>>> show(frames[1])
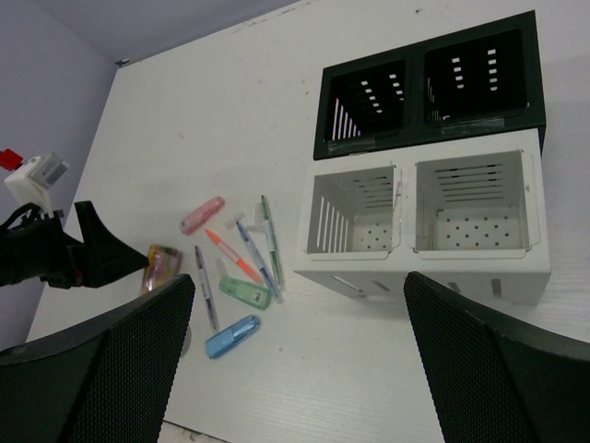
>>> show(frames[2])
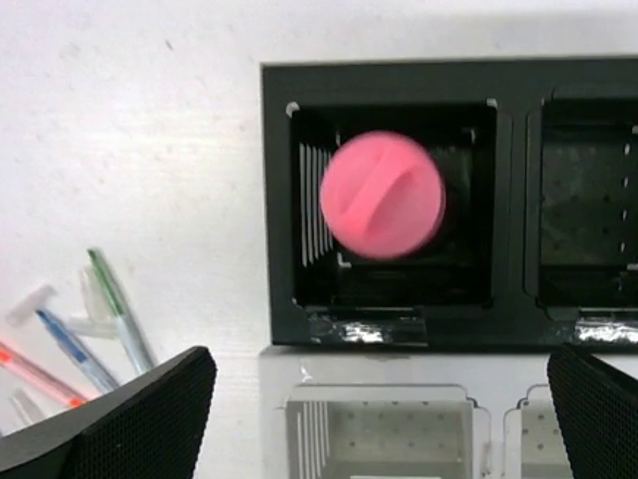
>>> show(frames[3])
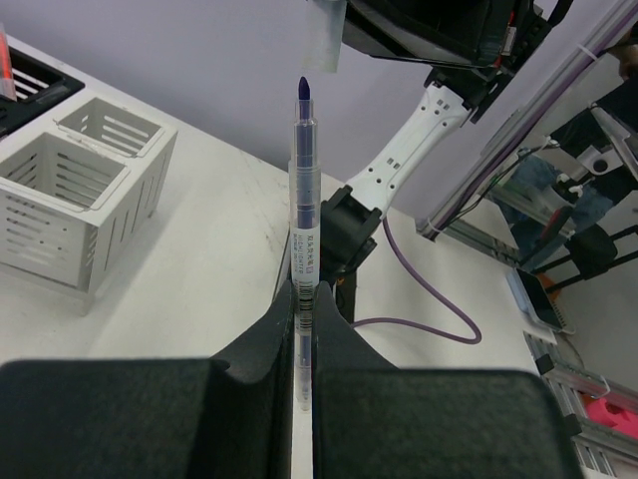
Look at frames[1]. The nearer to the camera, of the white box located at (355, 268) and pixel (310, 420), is the white box located at (355, 268).
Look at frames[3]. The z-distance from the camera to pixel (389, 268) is 69.3 centimeters.
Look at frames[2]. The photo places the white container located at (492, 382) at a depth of 21.1 centimeters.
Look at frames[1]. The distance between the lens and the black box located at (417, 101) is 30.9 centimeters.
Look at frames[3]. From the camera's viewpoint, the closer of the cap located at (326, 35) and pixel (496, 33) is the cap located at (326, 35).
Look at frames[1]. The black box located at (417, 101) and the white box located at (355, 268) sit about 15.2 centimeters from each other.
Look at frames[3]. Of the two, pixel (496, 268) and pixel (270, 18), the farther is pixel (496, 268).
